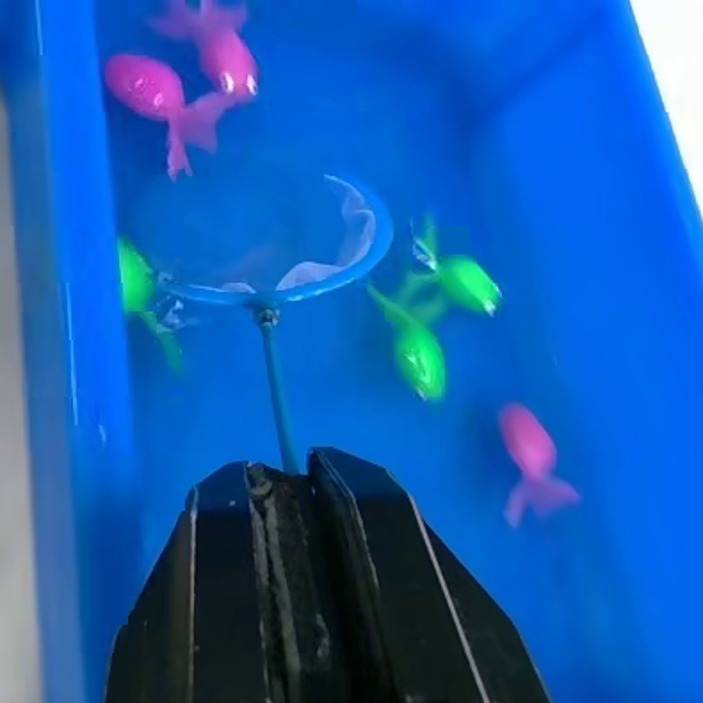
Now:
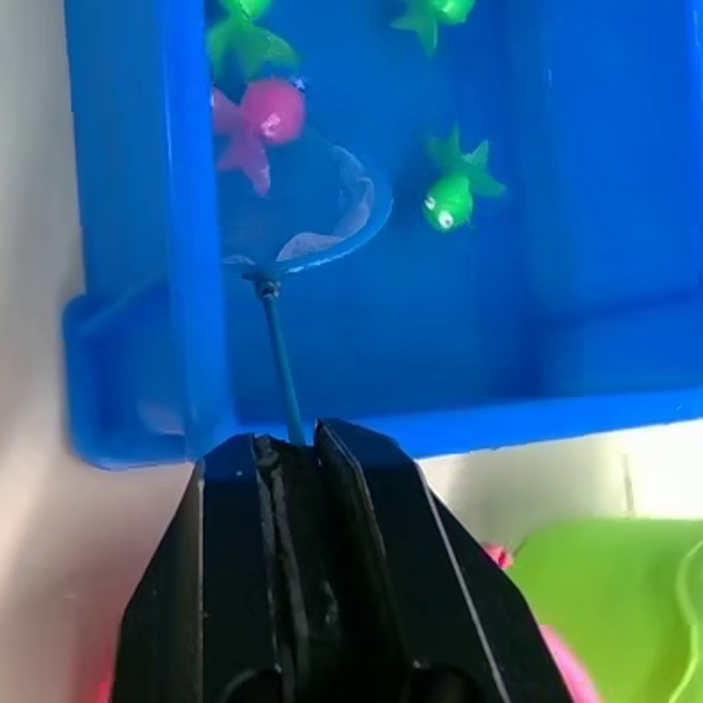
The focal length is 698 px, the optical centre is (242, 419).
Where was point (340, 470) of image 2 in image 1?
on the gripper
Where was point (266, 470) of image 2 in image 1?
on the gripper
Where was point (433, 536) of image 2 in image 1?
on the gripper
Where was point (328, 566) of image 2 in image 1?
on the gripper
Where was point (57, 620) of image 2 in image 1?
out of view
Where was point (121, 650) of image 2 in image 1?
on the gripper
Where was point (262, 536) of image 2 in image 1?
on the gripper
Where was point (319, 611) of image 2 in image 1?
on the gripper
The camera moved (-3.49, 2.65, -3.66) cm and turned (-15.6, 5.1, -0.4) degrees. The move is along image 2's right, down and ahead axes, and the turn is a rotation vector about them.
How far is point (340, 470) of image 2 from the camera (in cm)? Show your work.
Same point in image 1: it moves with the camera, so can't triangulate
Depth by eye ≈ 7.5 cm
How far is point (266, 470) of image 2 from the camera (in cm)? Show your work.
Same point in image 1: it moves with the camera, so can't triangulate
Depth by eye ≈ 8.0 cm
